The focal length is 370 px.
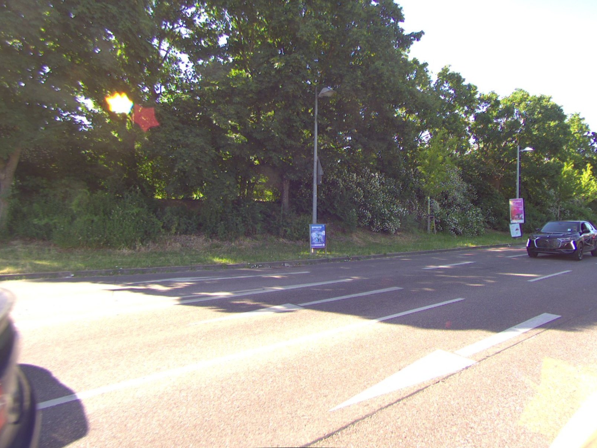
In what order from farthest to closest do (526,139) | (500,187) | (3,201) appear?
(500,187) → (526,139) → (3,201)

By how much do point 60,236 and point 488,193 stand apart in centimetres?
3065

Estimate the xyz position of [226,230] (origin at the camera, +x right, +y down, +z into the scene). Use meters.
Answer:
(-2.89, 0.25, 14.91)

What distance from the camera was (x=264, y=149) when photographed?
1468cm

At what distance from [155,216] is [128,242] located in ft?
6.92

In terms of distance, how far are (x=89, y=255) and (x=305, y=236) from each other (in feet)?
28.0

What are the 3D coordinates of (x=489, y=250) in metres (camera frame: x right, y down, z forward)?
(9.09, 1.21, 17.66)

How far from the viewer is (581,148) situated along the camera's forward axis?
4964 cm

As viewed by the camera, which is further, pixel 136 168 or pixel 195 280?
pixel 136 168

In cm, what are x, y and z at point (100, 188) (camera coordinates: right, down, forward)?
(-834, -143, 1558)

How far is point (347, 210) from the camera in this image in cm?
2031

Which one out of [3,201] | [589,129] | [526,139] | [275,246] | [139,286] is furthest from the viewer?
[589,129]

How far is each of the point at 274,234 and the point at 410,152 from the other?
1697 cm

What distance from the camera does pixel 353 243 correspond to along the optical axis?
692 inches

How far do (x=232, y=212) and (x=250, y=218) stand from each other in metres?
0.79

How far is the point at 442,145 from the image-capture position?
988 inches

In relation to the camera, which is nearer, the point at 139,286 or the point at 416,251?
the point at 139,286

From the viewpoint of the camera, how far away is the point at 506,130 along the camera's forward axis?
2878cm

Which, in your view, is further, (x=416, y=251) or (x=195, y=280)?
(x=416, y=251)

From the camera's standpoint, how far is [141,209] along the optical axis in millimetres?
13332

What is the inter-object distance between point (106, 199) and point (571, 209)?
1819 inches

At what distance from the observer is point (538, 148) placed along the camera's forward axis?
93.3 ft

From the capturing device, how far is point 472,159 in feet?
99.7
